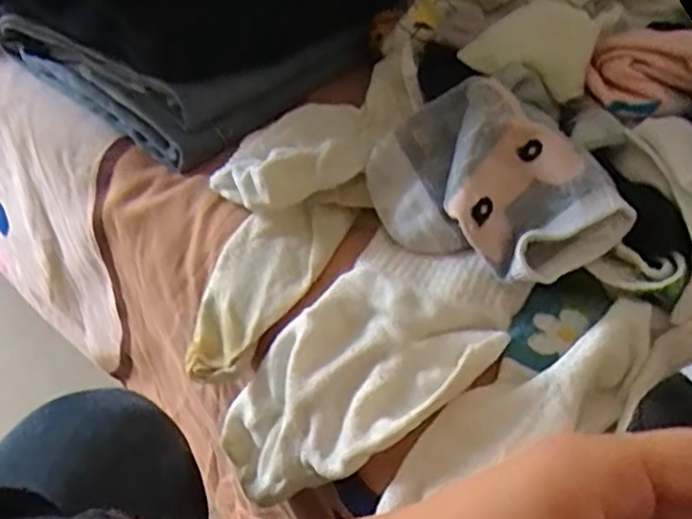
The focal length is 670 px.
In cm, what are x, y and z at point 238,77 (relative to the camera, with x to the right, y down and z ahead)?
(-7.0, -11.7, 43.3)

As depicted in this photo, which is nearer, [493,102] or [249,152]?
[493,102]

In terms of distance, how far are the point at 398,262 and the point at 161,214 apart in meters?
0.16

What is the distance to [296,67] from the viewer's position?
45.1 cm

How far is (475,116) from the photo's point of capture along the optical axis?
312 mm

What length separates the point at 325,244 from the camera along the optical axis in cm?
36.3

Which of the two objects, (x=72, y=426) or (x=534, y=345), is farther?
(x=72, y=426)

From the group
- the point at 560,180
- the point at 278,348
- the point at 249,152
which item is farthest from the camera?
the point at 249,152

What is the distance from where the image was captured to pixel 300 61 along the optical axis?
1.487 ft

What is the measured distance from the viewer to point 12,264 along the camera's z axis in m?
0.68

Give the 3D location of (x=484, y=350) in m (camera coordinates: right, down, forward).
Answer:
(0.061, 0.040, 0.298)

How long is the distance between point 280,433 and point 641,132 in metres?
0.23

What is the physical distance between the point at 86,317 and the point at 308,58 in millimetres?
315

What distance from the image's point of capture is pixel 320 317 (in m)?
0.33

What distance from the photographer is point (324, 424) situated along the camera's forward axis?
0.32m

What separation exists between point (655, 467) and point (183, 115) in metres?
0.33

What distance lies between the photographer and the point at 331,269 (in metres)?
0.35

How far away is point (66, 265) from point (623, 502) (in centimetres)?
50.9

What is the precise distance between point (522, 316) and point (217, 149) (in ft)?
0.72

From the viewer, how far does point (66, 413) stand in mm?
362

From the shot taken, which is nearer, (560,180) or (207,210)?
(560,180)

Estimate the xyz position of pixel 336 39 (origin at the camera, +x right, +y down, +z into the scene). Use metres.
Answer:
(-0.006, -0.153, 0.467)

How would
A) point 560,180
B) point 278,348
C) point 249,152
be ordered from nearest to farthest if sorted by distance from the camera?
1. point 560,180
2. point 278,348
3. point 249,152
